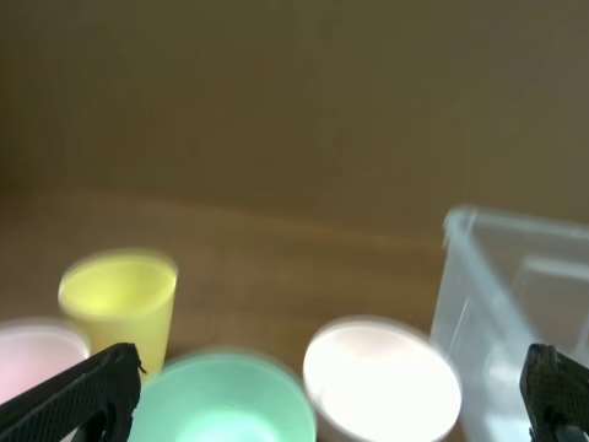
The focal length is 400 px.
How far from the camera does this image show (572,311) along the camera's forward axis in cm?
38.6

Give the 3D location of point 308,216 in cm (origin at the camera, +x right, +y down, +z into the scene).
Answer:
(2.4, -0.7, 64.1)

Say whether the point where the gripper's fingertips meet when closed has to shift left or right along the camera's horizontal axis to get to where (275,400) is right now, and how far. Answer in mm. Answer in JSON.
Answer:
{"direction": "left", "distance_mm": 21}

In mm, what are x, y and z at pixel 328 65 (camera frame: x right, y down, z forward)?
(47, -212, 542)

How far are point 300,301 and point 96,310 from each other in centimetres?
20.3

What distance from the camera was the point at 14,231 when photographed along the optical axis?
0.514 metres

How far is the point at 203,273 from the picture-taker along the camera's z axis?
1.563ft

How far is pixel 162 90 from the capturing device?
0.583m

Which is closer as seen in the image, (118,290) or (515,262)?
(118,290)

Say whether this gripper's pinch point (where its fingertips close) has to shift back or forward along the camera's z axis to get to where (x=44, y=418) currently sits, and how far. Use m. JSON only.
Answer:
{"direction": "back", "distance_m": 0.025}

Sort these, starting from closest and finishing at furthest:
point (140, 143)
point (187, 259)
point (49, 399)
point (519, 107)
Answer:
point (49, 399) → point (187, 259) → point (519, 107) → point (140, 143)

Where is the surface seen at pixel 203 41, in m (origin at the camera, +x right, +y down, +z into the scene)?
(-0.122, -0.242, 0.549)

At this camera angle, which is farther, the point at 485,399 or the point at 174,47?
the point at 174,47

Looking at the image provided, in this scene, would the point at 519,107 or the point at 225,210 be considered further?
the point at 225,210

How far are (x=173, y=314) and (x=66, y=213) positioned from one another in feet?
0.903

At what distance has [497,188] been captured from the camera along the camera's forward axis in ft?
1.929

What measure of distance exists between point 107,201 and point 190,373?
414mm

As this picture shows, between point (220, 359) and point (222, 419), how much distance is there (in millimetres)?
46

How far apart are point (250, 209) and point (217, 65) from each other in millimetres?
216

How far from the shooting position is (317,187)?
2.030ft

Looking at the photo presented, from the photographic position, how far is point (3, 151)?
64.9 cm

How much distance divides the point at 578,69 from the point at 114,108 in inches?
25.75

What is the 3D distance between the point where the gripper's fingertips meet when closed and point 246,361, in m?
0.216

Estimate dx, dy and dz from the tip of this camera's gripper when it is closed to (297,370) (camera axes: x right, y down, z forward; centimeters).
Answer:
(-0.5, 9.8, 25.8)

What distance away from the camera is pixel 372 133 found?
1.881ft

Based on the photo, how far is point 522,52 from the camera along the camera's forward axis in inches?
19.83

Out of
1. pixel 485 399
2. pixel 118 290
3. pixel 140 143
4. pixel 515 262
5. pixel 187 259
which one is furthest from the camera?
pixel 140 143
